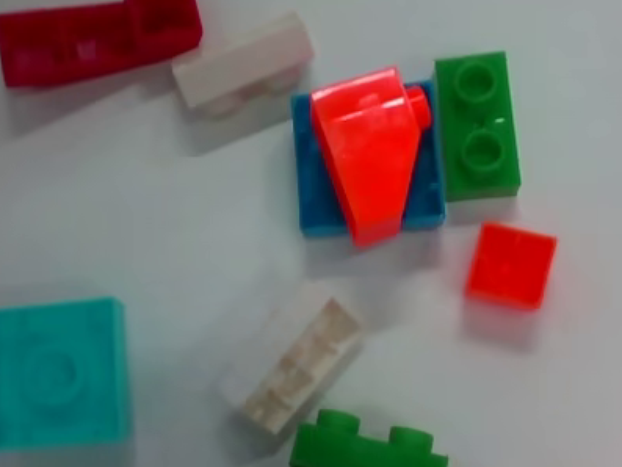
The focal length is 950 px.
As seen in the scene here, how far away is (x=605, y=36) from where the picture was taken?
226 millimetres

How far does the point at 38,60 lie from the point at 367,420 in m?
0.113

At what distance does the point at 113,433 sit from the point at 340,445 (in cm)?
4.9

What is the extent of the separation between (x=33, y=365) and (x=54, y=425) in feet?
0.046

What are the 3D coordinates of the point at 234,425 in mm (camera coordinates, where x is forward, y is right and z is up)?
(214, -17, -43)

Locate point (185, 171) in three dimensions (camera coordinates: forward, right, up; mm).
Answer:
(225, -30, 15)

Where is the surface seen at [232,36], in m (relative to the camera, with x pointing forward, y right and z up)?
(0.231, -0.019, 0.048)

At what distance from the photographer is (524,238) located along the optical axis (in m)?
0.206

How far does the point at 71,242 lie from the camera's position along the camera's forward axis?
0.224 metres

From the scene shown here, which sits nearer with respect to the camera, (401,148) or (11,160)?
(401,148)

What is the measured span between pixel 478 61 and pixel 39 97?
0.343 feet

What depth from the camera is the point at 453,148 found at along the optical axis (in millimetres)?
214

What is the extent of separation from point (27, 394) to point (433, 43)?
0.123m

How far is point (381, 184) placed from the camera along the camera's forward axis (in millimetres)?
195

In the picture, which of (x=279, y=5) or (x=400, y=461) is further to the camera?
(x=279, y=5)

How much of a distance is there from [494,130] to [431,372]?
5.5 centimetres

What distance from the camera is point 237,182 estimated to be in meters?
0.224

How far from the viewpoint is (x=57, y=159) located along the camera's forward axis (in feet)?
0.747

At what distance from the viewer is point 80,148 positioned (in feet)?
0.748

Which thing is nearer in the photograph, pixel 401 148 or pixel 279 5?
pixel 401 148

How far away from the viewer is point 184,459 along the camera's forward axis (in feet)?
0.698
